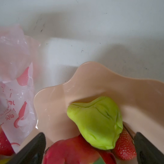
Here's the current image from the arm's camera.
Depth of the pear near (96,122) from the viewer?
12.6 centimeters
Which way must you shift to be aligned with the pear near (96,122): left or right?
Right
